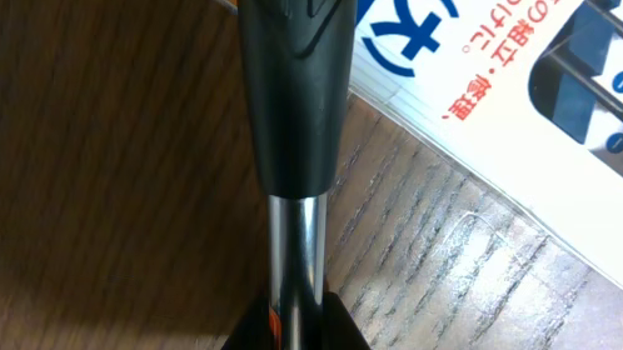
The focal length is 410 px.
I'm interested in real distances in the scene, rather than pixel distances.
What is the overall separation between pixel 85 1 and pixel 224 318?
2.96 inches

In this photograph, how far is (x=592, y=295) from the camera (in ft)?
0.321

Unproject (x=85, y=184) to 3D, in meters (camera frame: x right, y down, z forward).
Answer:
(-0.050, 0.002, 0.087)

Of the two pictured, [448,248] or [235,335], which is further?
[448,248]

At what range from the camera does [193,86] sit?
83mm

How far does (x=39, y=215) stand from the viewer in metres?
0.088

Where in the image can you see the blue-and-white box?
(494,93)

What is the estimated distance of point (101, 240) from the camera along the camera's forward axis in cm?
9.0

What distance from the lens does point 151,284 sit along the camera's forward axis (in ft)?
0.307

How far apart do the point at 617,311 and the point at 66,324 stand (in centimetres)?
13.3

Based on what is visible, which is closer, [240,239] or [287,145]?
[287,145]

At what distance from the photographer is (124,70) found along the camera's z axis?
0.081m

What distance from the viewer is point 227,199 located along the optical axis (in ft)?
0.292

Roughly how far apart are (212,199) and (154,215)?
0.045 feet

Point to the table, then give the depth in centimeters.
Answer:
(43,205), 8.8 centimeters

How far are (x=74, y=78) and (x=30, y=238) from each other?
3.9 cm

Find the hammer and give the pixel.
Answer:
(293, 104)

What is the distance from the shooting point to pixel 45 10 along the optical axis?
0.078m

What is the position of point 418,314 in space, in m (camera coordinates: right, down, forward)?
(0.025, 0.033, 0.098)
